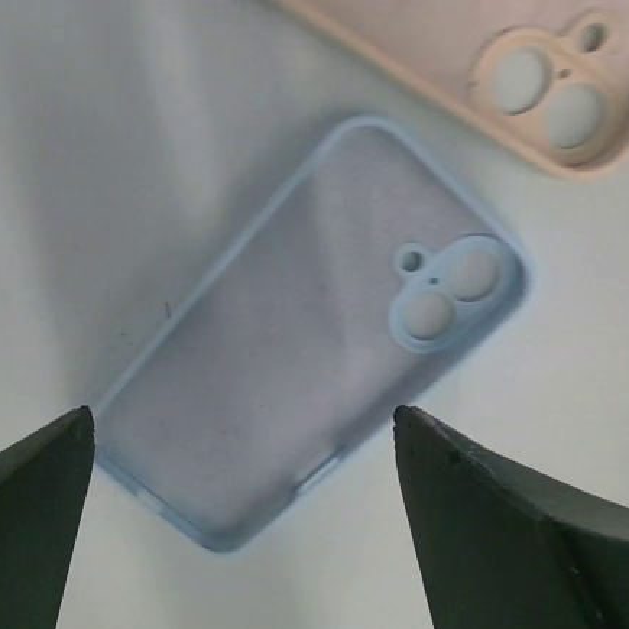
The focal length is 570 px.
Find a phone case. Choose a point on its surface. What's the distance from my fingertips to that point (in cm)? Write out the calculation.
Where the fingertips would meet: at (246, 419), depth: about 14.9 cm
Phone case: at (292, 353), depth: about 18.7 cm
Ahead = object depth - fingertip depth = 18.7 - 14.9 = 3.8 cm
Right of the fingertips: about 1.5 cm
Down from the fingertips: about -1.7 cm
Total distance = sqrt(ahead^2 + right^2 + down^2) = sqrt(3.8^2 + 1.5^2 + (-1.7)^2) = 4.4 cm
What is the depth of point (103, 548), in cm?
23.6
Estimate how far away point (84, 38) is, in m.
0.164
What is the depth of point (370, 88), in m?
0.155
